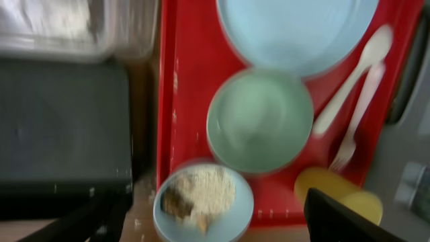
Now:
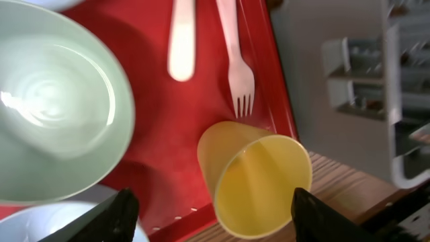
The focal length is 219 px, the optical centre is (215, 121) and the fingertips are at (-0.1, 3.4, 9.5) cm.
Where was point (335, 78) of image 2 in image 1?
[406, 185]
